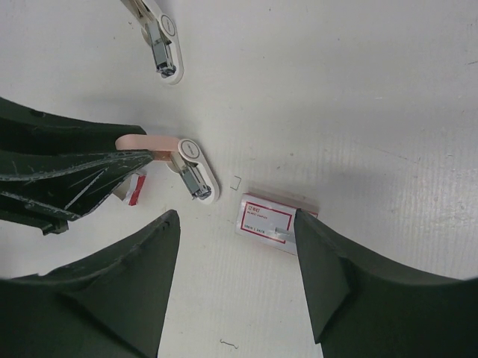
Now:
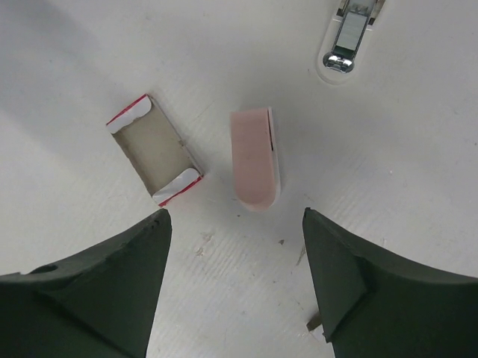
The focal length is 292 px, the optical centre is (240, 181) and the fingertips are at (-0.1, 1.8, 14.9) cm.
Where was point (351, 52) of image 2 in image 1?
[165, 63]
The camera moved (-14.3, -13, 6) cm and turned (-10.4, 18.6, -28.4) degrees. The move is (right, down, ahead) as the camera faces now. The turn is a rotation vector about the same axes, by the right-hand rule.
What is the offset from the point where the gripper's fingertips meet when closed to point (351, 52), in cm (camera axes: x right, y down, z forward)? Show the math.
Match in image 1: (165, 63)
Lens distortion: small
Corrected for the turn = (165, 63) rotated by (10.4, -18.6, 28.4) degrees = (141, -76)
Disparity in x = 141 - 351 = -210 px
Pixels from centre = 141 - 240 = -99 px
Depth = (focal length * move right - pixels from centre * move ahead) / disparity = (292 * (-14.3) - (-99) * 6) / (-210) = (-4175.6 - (-594)) / (-210) = -3581.6 / (-210) = 17.1 cm
Right of the camera = (x - centre x) * depth / focal length = (351 - 240) * 17.1 / 292 = 6.5 cm
Down from the camera = (y - centre y) * depth / focal length = (52 - 181) * 17.1 / 292 = -7.6 cm
From the fingertips = (right, down, depth) - fingertips = (6.5, -7.6, 17.1) - (-0.1, 1.8, 14.9) = (6.6, -9.4, 2.2) cm
Is that point where the fingertips would close? no
